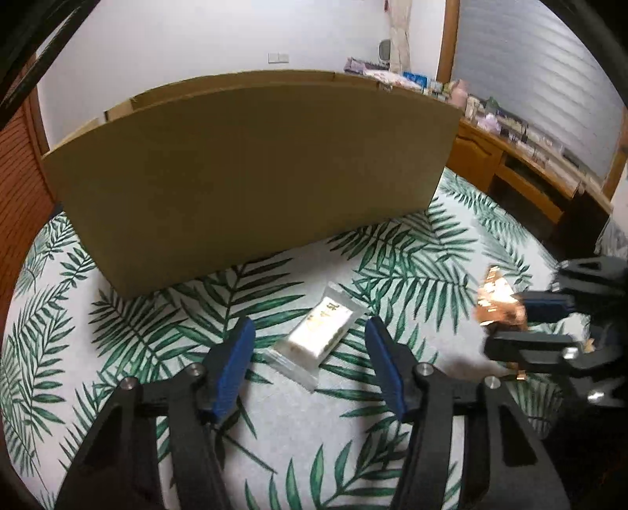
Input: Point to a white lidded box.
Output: can't see any white lidded box
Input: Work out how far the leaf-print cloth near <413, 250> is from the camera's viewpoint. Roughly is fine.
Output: approximately 0.20 m
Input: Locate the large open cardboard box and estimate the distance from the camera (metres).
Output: <251, 169>, 0.12 m
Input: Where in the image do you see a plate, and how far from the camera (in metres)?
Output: no plate in this image
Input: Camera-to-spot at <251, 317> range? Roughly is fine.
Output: approximately 0.15 m
